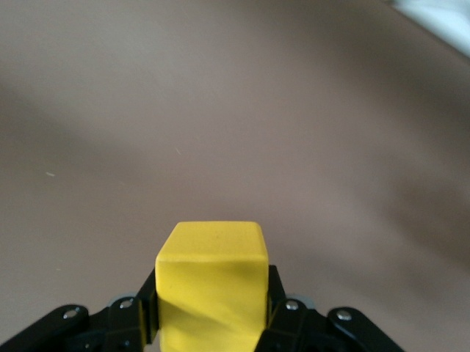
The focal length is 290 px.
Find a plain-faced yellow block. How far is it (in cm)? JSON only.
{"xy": [213, 264], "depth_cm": 12.5}
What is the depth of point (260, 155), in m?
0.406
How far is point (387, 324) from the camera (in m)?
0.441
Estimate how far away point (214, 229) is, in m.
0.162
